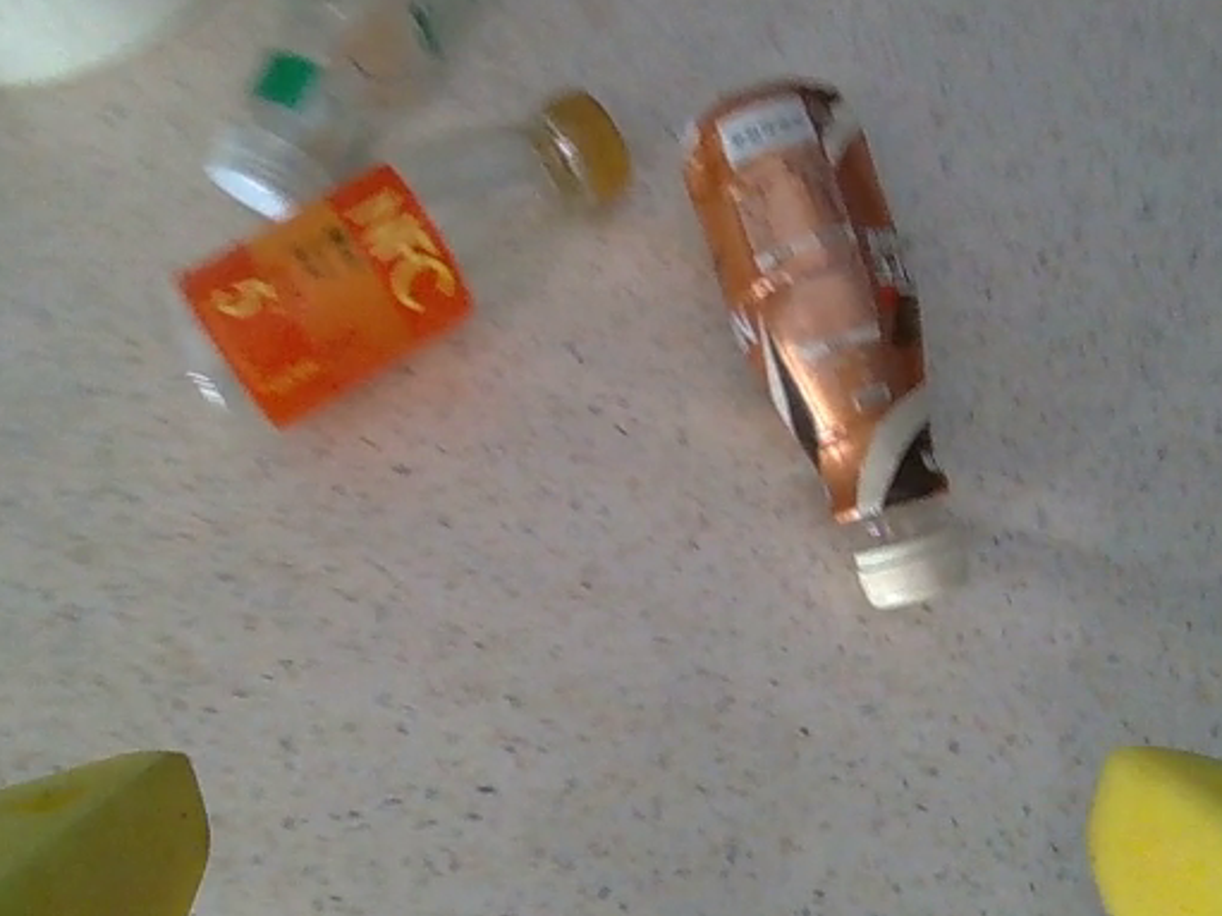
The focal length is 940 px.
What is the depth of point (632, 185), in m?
0.349
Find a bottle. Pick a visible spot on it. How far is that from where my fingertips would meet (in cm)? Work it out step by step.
Where the fingertips would meet: at (644, 797), depth ≈ 9.3 cm
Bottle: at (326, 297), depth ≈ 28.1 cm
Ahead = object depth − fingertip depth = 28.1 − 9.3 = 18.8 cm
Right of the fingertips ≈ -9.3 cm
Down from the fingertips ≈ -8.0 cm
Total distance = √(ahead² + right² + down²) = √(18.8² + (-9.3)² + (-8.0)²) = 22.4 cm
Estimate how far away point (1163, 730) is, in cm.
29.1
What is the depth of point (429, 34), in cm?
33.8
